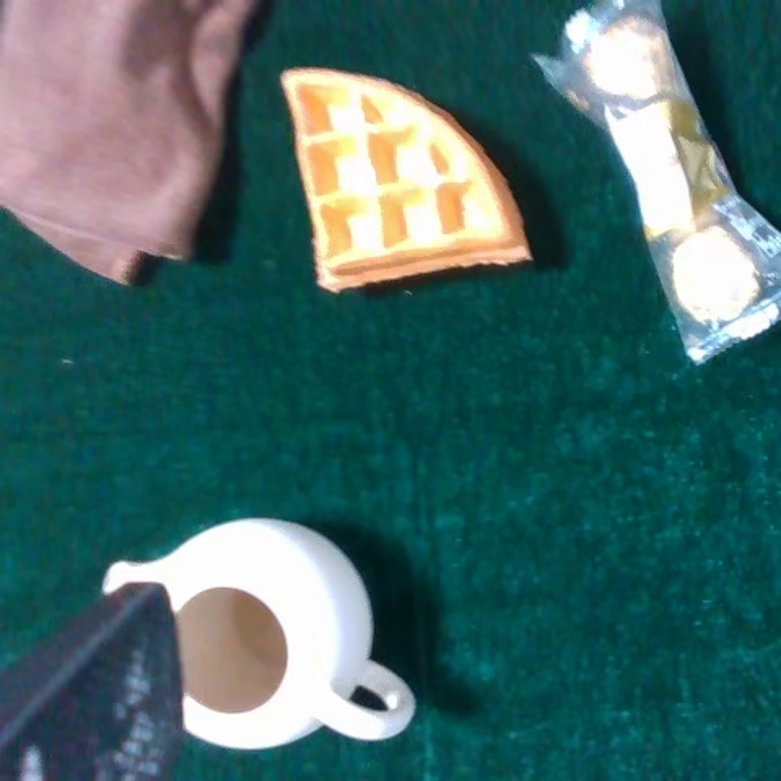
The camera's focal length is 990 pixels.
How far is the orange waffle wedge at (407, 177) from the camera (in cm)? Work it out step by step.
True size ≈ 7.2 cm
Edges: (391, 83), (425, 272)
Apparent size = √((425 − 391)² + (272 − 83)²) = 192 px
Distance = focal length × true size / apparent size = 990 × 7.2 / 192 = 37.1 cm
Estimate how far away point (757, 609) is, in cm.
39.7
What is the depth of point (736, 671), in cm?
39.8
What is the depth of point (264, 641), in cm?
41.7
